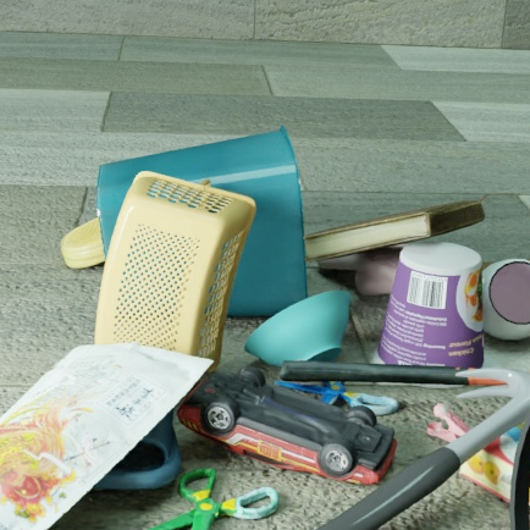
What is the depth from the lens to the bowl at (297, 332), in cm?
113.5
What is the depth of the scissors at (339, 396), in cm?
110.3
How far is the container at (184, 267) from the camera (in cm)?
110.6
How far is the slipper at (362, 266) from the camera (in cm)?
136.1
